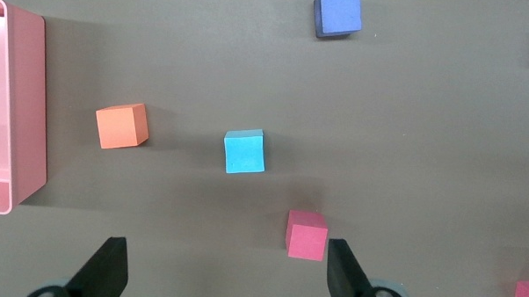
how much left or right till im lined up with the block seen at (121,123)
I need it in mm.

left by 195 mm

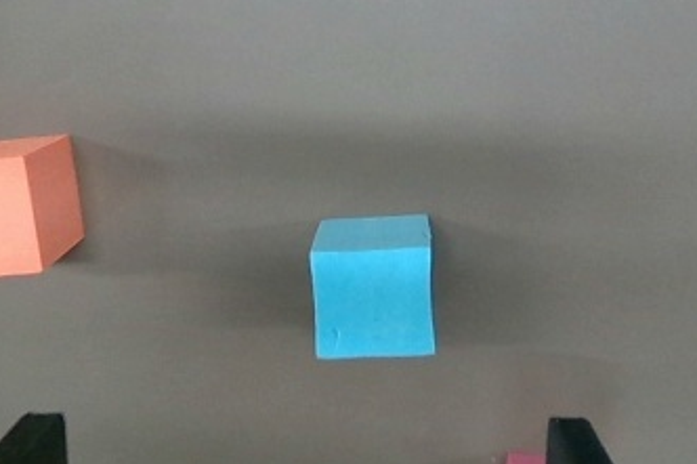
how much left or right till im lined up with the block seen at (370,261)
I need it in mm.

right by 14 mm

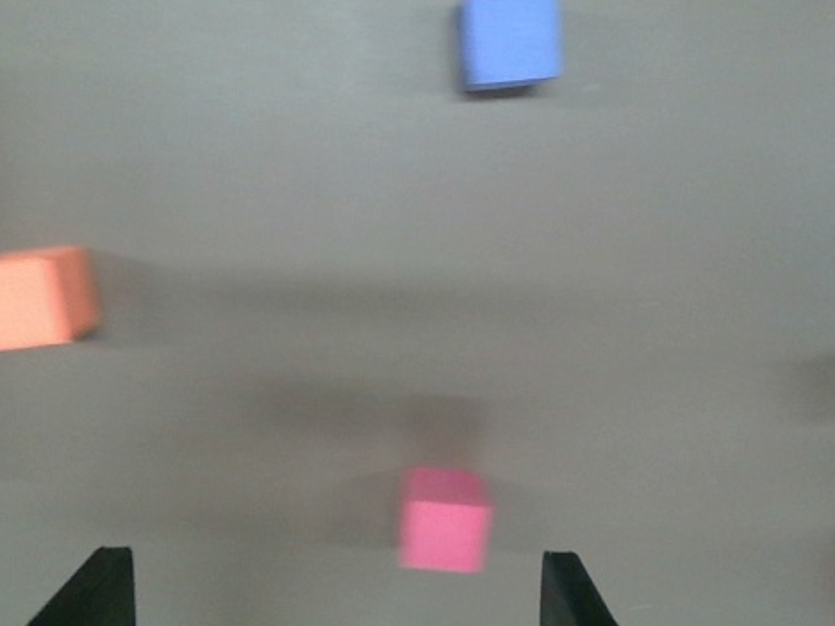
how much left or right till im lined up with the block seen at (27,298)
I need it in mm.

left by 242 mm

